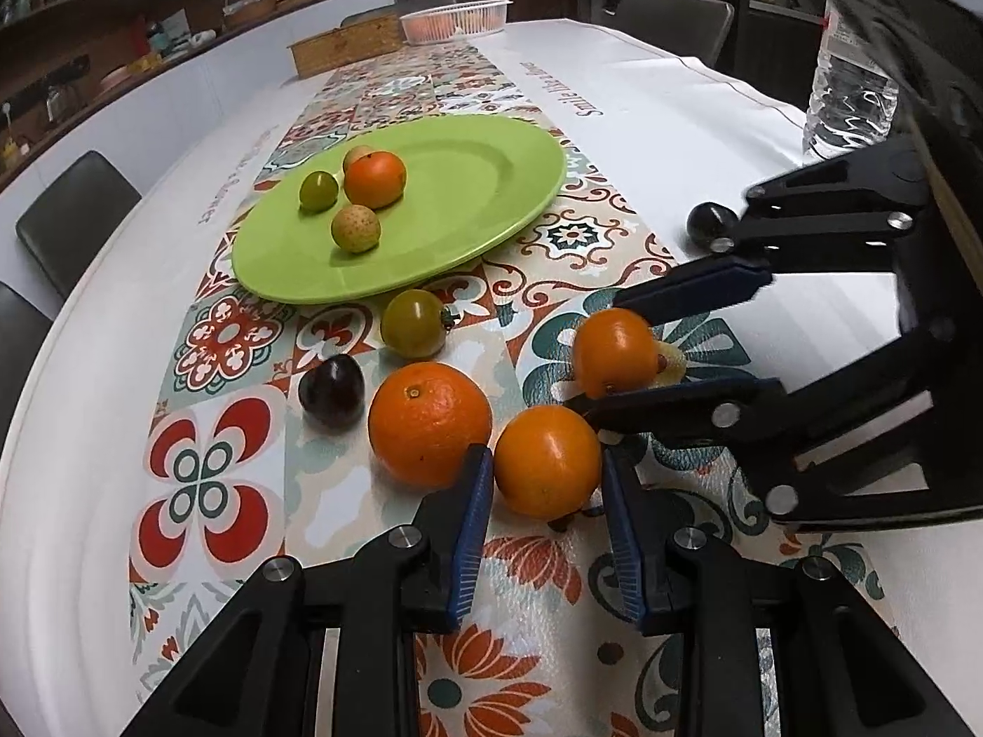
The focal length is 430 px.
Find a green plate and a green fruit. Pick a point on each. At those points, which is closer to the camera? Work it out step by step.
Green plate: pixel (483, 177), depth ≈ 26.0 cm
Green fruit: pixel (417, 322), depth ≈ 15.8 cm
Compare the depths: 15.8 < 26.0
Closer to the camera: green fruit
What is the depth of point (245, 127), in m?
0.514
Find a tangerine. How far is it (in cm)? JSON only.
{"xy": [429, 411], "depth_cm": 11.9}
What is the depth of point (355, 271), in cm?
19.2
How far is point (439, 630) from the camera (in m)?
0.065
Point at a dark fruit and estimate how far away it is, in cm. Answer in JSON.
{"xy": [331, 392], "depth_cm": 14.2}
